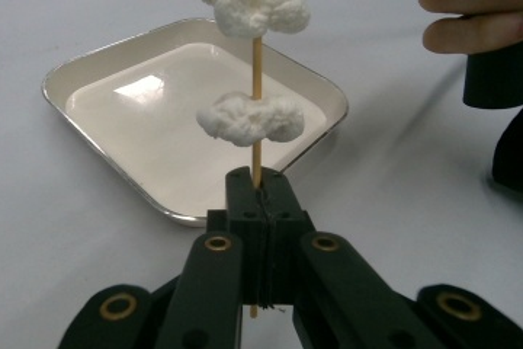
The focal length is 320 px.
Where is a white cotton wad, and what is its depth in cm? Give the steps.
Position in the image: (243, 119)
Edges: (249, 98), (249, 144)
Span in the image = 144 − 98 = 46 px
Physical span ≈ 1.4 cm
Distance = focal length × physical span / span in the image = 320 × 1.4 / 46 = 9.7 cm
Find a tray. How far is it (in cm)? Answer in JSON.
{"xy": [130, 90], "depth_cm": 21.4}
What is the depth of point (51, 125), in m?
0.189
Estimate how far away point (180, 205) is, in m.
0.161
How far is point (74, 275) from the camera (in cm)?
13.5
